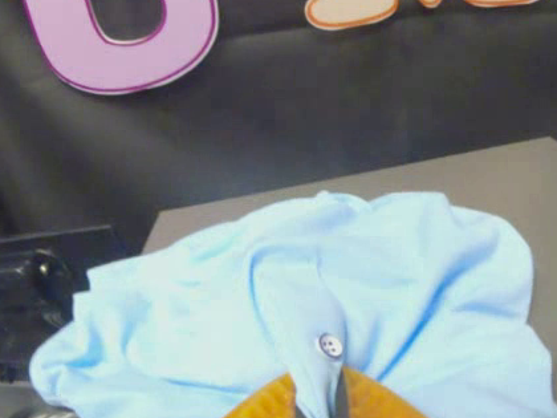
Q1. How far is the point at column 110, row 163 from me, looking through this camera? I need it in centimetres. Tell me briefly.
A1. 58.0 cm from the camera.

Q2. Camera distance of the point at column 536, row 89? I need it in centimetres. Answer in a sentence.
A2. It's 51.1 cm away.

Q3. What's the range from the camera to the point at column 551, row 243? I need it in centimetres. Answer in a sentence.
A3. I'd estimate 21.3 cm.

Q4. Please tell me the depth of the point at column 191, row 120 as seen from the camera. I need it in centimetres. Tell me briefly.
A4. Roughly 54.4 cm from the viewpoint.

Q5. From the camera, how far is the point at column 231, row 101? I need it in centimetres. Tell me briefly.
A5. Roughly 52.8 cm from the viewpoint.

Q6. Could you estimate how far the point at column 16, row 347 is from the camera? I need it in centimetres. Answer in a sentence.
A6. It's about 44.6 cm away.

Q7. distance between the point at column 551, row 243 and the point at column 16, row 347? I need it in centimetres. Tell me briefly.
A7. ~56.6 cm

